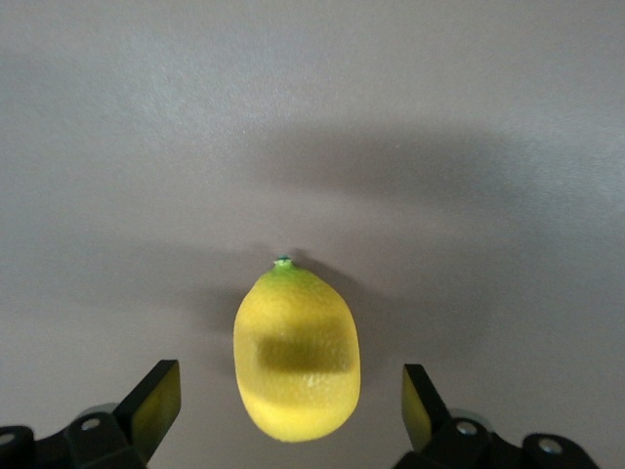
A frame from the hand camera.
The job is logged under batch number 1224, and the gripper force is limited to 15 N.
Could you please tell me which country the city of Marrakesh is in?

Marrakesh is in Morocco.

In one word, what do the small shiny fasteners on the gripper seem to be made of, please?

Metal

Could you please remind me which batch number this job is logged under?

This job is logged under batch number 1224.

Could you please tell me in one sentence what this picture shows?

The picture shows a yellow lemon with a green tip on a plain grey surface, between the two dark fingers of a gripper.

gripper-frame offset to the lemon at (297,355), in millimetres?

3 millimetres to the right / 13 millimetres up / 2 millimetres back

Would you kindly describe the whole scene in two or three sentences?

A single yellow fruit that looks like a lemon rests on a smooth grey surface, with soft shadows around and across it. Two black gripper fingers with yellowish inner faces reach in from the lower corners. Nothing else is placed on the surface.

